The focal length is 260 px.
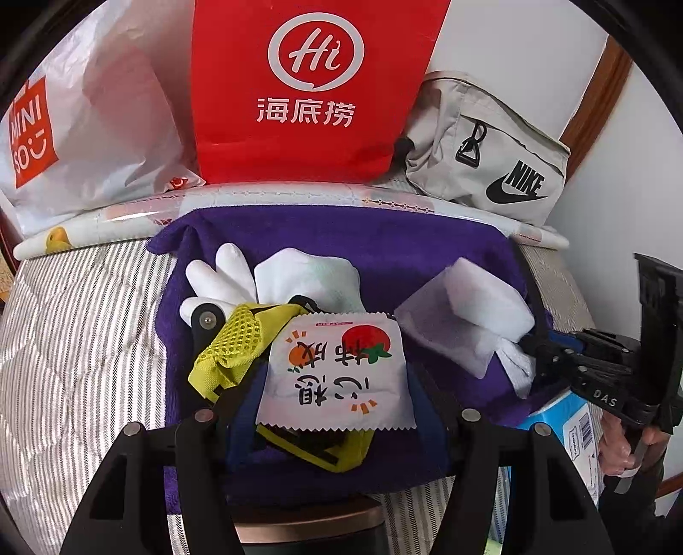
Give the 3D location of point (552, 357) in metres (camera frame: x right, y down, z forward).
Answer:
(0.183, 0.052, 0.163)

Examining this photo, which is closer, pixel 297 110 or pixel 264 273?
pixel 264 273

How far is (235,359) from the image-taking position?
0.373ft

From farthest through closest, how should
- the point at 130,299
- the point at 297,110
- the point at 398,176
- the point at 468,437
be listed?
the point at 398,176
the point at 297,110
the point at 130,299
the point at 468,437

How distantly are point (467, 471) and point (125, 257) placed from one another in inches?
11.12

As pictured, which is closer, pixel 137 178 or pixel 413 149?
pixel 137 178

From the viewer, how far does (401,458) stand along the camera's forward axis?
0.433 feet

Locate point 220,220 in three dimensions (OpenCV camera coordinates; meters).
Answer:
(-0.092, -0.059, 0.185)

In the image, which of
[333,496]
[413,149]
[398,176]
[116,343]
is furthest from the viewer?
[398,176]

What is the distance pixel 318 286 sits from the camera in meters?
0.161

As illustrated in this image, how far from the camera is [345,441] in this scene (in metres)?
0.124

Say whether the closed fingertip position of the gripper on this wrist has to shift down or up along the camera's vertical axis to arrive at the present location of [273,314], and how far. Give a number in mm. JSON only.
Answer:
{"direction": "up", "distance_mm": 25}

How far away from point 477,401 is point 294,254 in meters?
0.187

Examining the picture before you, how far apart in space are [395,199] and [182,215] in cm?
20.1

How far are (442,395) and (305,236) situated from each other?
167 mm

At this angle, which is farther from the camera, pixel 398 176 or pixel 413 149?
pixel 398 176

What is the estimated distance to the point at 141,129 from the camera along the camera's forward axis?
0.152 m

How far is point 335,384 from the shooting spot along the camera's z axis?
0.350 ft

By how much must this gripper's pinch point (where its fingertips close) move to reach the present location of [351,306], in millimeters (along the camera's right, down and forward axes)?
(9, -29, 30)

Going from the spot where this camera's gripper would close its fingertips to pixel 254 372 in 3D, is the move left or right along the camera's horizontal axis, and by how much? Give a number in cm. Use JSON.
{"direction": "left", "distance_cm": 3.4}

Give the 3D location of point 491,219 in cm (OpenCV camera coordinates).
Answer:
(20.3, -10.1, 29.1)

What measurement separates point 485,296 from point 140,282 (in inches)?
11.46

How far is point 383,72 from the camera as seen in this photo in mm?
181

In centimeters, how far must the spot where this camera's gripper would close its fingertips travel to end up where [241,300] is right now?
7.3

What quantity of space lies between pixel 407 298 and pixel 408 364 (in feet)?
0.398

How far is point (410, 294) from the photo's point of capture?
227 mm

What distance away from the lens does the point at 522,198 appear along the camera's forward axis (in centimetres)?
29.8
